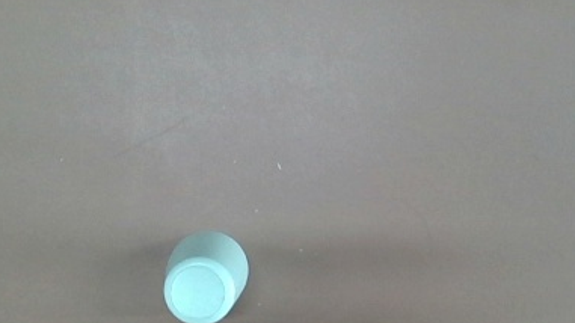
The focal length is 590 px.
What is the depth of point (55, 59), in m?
0.52
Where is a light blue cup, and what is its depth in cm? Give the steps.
Location: (206, 278)
Opposite edges: (169, 260), (239, 295)
Size in pixels = √((239 - 169)² + (295 - 260)²) = 78 px
Actual size ≈ 6.3 cm
Depth = focal length × actual size / size in pixels = 590 × 6.3 / 78 = 47.7 cm
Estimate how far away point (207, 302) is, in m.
0.46
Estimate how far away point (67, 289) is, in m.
0.55
